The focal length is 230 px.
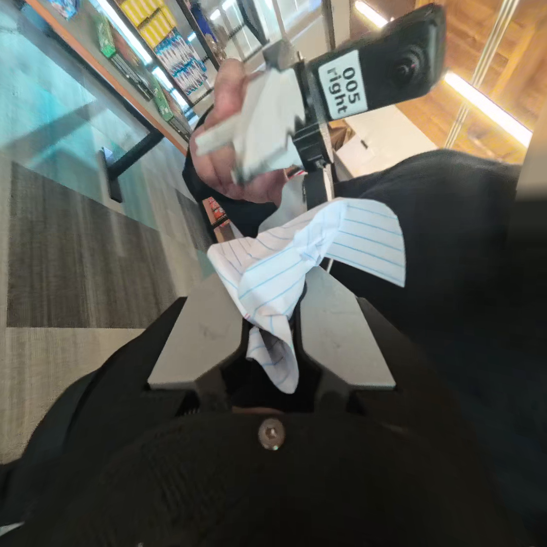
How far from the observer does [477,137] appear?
2534 mm

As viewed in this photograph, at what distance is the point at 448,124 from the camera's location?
8.846 feet

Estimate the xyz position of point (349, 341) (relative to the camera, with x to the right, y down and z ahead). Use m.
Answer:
(0.025, 0.022, 0.075)

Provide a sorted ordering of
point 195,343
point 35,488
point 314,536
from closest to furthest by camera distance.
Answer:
point 314,536 → point 195,343 → point 35,488

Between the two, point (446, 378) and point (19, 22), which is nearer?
point (446, 378)

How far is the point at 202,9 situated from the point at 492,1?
271.6 centimetres

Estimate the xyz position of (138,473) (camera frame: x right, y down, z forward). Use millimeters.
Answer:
(-26, 39, 44)

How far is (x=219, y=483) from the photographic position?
0.141 ft

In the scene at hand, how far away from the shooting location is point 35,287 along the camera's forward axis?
96.9cm

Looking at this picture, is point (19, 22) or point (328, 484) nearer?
point (328, 484)

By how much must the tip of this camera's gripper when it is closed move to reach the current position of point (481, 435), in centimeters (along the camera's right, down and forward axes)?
(16.5, 14.3, 2.9)

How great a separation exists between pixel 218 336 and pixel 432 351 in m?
0.209

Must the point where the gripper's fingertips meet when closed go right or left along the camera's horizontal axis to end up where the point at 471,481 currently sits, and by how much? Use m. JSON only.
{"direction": "right", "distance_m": 0.040}

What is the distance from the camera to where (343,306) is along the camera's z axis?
9.0 cm

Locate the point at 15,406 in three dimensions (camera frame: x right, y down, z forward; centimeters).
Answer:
(-84.3, 43.3, 74.9)

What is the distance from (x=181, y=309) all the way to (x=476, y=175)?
0.340 metres

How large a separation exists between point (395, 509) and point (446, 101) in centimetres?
400.9

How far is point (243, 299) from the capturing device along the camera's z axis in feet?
0.279

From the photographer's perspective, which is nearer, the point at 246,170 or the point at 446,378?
the point at 246,170

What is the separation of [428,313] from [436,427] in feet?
0.629

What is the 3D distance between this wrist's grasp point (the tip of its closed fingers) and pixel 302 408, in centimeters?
15.2

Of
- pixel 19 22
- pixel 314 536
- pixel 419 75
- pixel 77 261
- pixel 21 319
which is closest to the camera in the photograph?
pixel 314 536

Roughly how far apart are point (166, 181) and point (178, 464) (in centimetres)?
305.6

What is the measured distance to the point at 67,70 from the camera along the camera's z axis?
2013 mm

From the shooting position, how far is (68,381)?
0.905 m

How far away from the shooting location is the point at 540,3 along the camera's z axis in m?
1.539

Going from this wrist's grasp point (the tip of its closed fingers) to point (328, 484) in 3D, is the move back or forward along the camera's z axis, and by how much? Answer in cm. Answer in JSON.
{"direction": "back", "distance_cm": 10.9}
